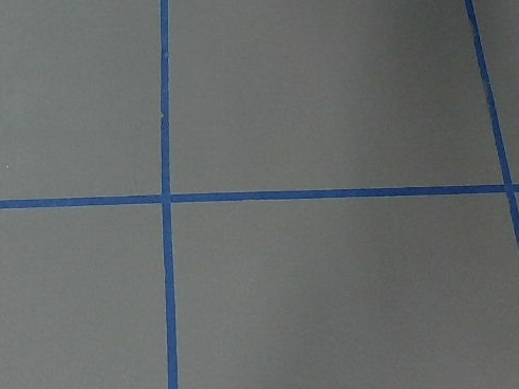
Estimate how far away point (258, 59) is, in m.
0.91
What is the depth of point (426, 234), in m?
0.83
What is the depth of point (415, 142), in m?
0.88
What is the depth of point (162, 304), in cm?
78.5
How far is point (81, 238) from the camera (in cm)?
81.0
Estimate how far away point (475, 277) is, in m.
0.81
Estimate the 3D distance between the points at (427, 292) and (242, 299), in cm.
20.6
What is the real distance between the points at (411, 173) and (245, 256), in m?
0.22
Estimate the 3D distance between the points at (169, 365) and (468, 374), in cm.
31.6
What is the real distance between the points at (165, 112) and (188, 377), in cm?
30.2
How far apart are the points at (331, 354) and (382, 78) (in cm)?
34.0
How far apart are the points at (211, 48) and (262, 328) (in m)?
0.34
